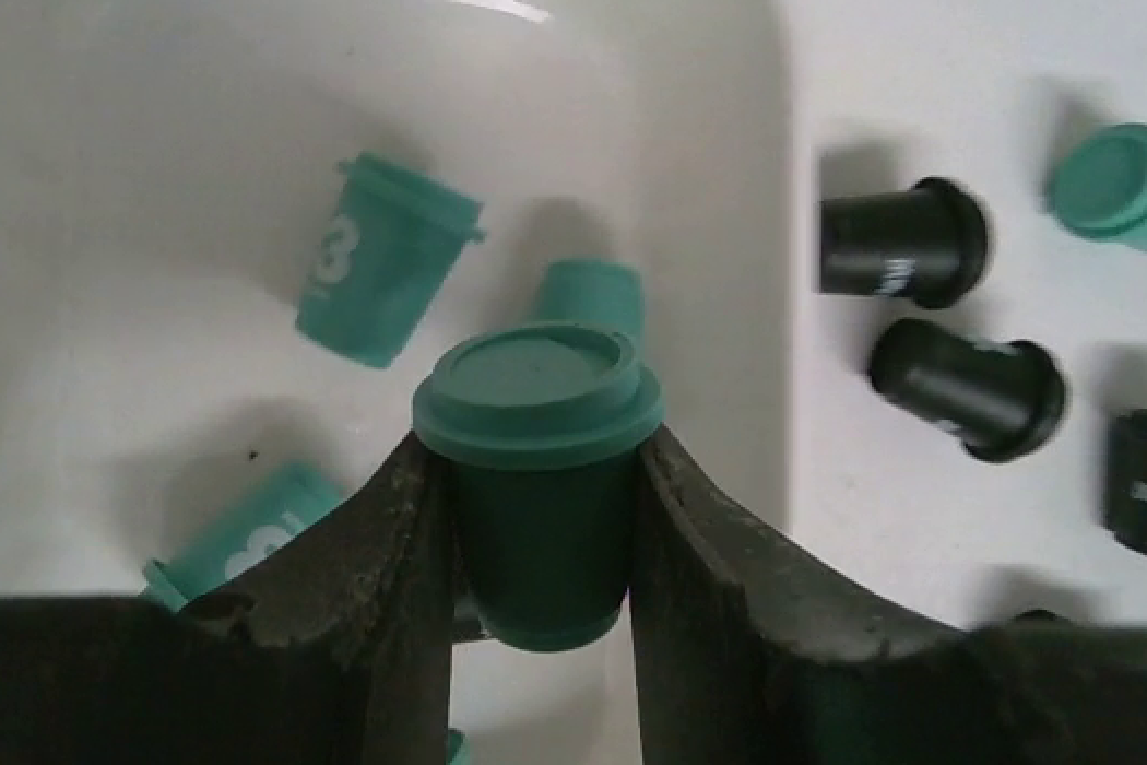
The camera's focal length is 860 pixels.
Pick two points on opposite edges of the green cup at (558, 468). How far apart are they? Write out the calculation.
Actual span ≈ 4.6 cm
Edge pixels: (511, 330), (611, 624)
Span in the image = sqrt((611 - 511)^2 + (624 - 330)^2) = 311 px
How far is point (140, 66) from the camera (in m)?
0.193
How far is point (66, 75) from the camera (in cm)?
18.7
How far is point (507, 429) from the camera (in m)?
0.111
